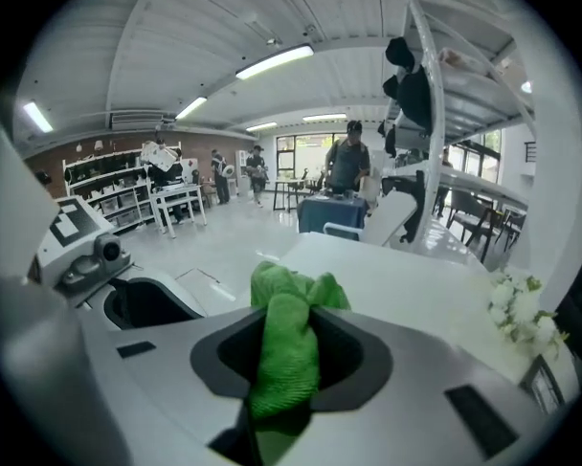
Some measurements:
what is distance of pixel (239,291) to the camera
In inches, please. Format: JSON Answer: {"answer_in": 50.9}
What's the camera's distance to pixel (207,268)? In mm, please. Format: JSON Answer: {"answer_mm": 1569}
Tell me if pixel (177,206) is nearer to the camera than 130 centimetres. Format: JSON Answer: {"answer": false}
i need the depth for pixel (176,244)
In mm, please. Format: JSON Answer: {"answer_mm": 2029}
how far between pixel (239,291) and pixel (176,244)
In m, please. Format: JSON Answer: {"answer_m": 1.617}
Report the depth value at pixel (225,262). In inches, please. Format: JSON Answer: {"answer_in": 66.1}
